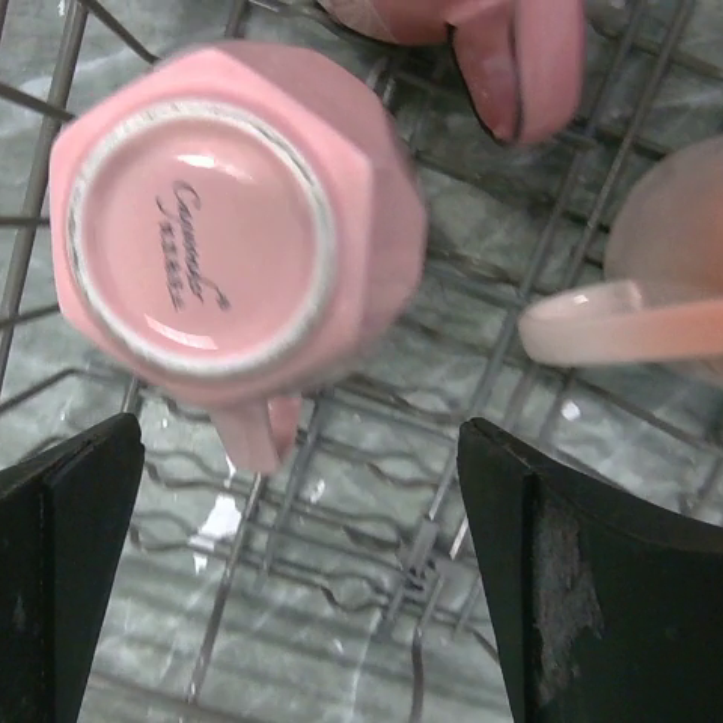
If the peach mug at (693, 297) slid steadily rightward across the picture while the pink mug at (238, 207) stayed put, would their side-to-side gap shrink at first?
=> no
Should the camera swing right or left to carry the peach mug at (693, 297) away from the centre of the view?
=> left
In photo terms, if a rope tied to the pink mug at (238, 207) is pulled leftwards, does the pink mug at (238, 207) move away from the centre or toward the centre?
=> away from the centre
